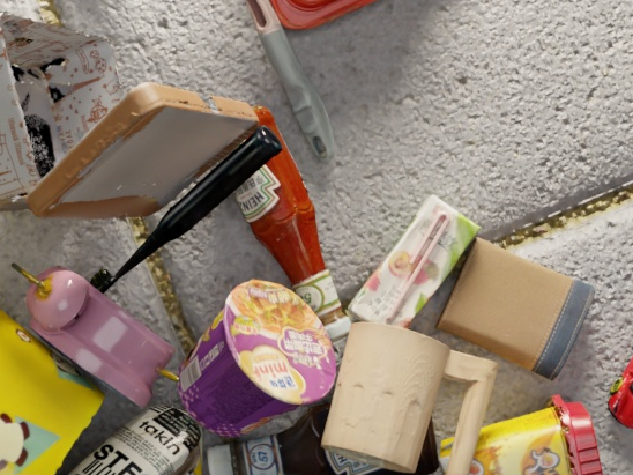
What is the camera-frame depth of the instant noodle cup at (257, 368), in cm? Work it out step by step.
Edge pixels: (301, 298), (213, 433)
Actual span parallel to the image plane ≈ 13.3 cm
Span in pixels = √((301 - 213)² + (433 - 298)²) = 161 px
Focal length ≈ 1060 px
Depth = focal length × actual span / span in pixels = 1060 × 13.3 / 161 = 87.6 cm
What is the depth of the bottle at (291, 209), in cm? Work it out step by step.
Edge pixels: (255, 109), (349, 325)
Actual span parallel to the image plane ≈ 19.9 cm
Span in pixels = √((349 - 255)² + (325 - 109)²) = 236 px
Depth = focal length × actual span / span in pixels = 1060 × 19.9 / 236 = 89.4 cm
